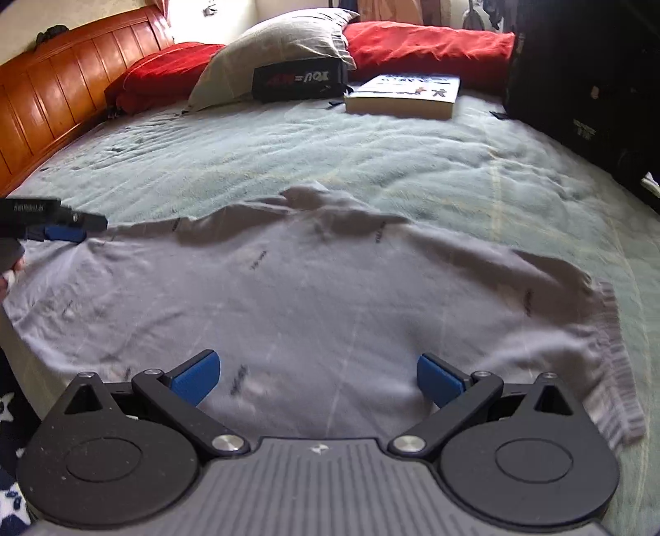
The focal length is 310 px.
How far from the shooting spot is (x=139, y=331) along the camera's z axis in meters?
0.18

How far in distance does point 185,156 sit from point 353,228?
13.17 inches

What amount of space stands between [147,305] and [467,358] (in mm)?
211

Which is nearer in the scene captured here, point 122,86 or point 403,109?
point 403,109

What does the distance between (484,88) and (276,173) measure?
57.6cm

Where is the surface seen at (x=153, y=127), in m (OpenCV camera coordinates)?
(-0.412, -0.386, 0.606)

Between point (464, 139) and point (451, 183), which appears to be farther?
point (464, 139)

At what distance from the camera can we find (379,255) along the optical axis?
19.7cm

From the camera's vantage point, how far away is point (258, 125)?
458 millimetres

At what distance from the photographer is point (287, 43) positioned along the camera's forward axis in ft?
1.78

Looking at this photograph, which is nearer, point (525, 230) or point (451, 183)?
point (525, 230)

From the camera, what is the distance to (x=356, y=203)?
223 mm

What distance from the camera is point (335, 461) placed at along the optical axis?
5.2 centimetres

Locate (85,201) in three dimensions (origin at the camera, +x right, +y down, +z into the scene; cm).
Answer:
(-37.5, -13.2, 37.2)

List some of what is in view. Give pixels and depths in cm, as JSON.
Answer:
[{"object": "bed", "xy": [371, 153], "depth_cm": 31.8}, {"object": "pale grey garment", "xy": [314, 297], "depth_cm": 18.4}, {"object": "book", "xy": [406, 95], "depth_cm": 42.5}, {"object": "grey pillow", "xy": [281, 45], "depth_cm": 54.7}, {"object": "black pouch", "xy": [299, 81], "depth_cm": 53.0}]

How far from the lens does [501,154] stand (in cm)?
30.6

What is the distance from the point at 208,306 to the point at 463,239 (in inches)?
6.93

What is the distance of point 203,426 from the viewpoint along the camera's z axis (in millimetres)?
62
